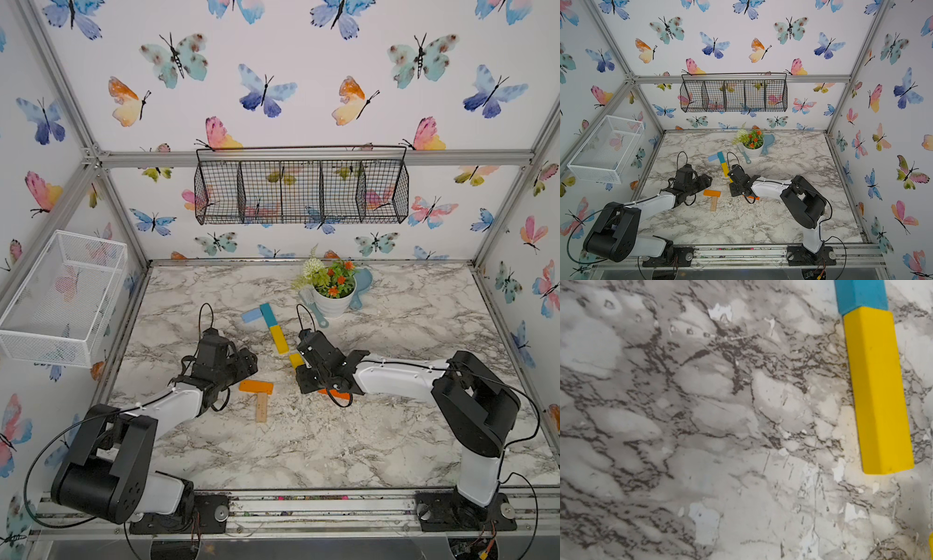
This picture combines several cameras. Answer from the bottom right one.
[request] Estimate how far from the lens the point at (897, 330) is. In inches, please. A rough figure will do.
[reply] About 9 in from the camera.
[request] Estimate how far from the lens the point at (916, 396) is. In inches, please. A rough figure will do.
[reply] About 9 in from the camera.
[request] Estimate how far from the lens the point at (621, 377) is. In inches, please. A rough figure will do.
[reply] About 5 in from the camera.
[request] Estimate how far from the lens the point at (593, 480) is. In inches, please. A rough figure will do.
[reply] About 5 in from the camera.
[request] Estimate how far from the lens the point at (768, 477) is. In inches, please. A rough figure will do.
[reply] About 6 in from the camera.
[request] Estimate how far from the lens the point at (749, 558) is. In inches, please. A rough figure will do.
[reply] About 6 in from the camera.
